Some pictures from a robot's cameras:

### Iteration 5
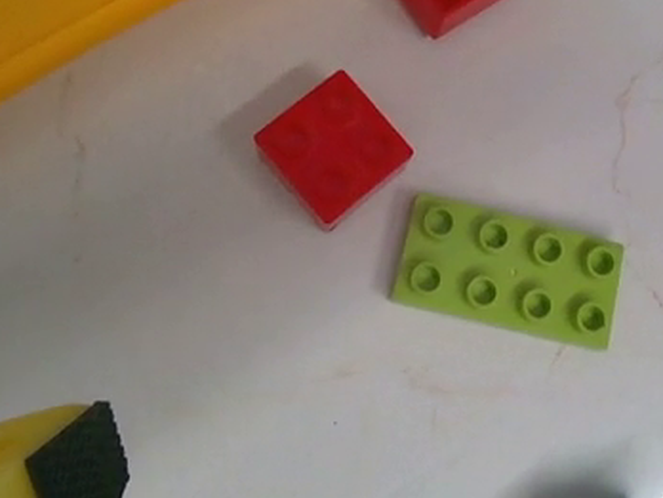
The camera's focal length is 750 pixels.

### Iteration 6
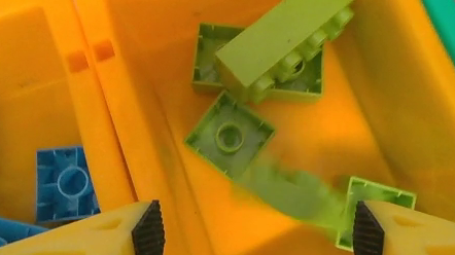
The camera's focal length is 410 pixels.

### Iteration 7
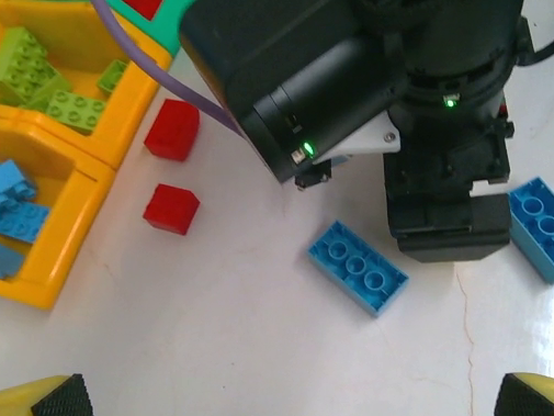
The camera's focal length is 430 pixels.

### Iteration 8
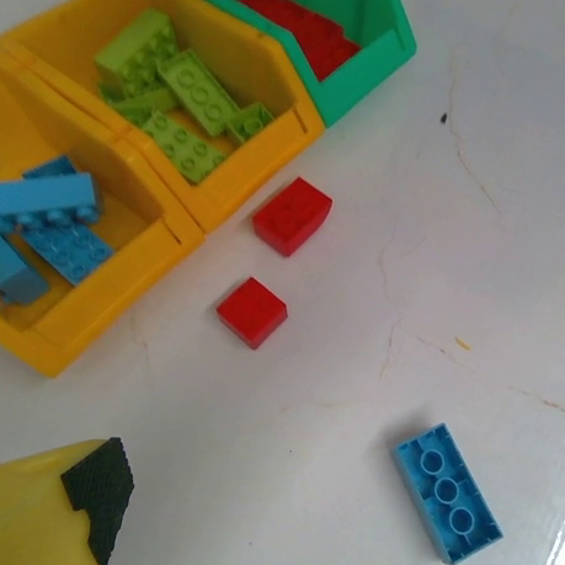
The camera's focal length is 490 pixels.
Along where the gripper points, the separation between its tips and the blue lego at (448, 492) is 12 centimeters.
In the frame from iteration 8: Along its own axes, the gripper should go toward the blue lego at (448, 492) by 5 centimeters right and 14 centimeters down.
